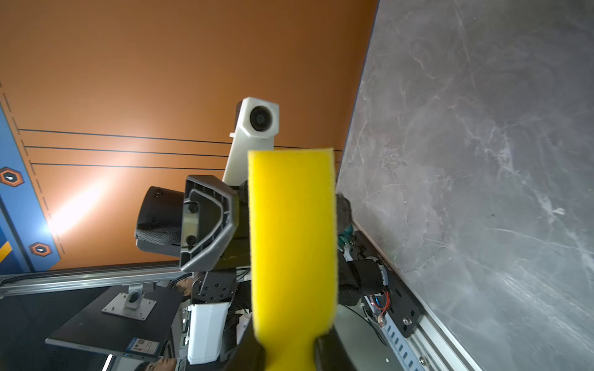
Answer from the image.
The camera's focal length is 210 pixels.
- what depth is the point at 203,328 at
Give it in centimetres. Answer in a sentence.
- Measured from the camera, the point at 203,328 is 31.2 centimetres away.
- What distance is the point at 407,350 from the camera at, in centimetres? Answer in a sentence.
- The range from the camera to the point at 407,350 is 35.8 centimetres.
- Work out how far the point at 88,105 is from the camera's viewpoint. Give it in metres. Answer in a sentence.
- The point at 88,105 has a depth from the camera of 0.453 metres.
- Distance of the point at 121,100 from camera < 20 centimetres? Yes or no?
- no
